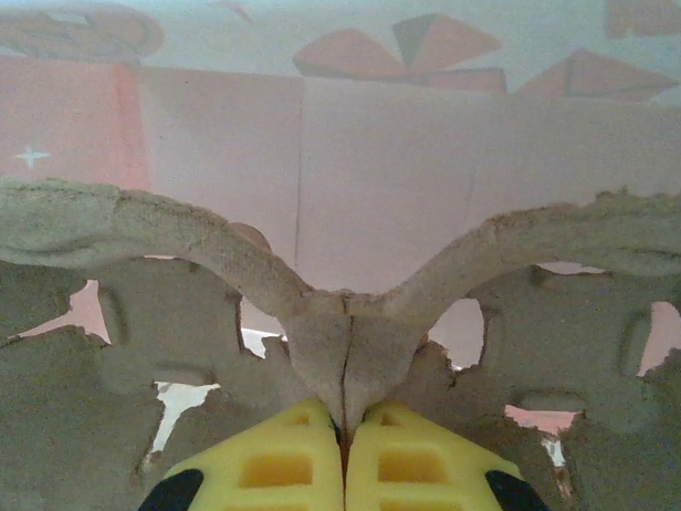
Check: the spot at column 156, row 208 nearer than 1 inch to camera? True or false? false
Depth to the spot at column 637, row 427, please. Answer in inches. about 4.1 inches
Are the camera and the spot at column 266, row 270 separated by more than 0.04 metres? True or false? true
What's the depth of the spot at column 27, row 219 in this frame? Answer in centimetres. about 7.7 centimetres
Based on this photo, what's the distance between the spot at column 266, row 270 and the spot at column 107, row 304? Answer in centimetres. about 5.1 centimetres
